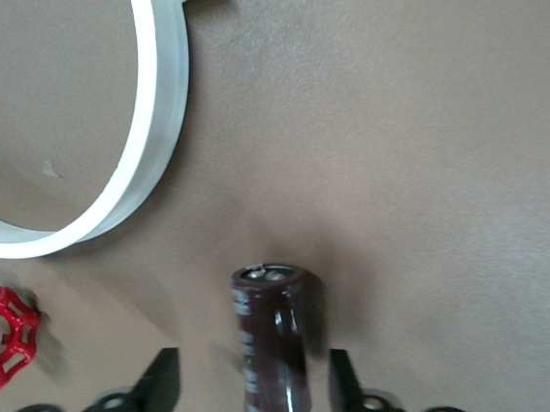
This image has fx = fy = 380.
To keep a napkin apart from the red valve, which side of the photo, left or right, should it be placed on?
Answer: Right.
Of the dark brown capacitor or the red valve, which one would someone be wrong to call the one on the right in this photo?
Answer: The red valve.
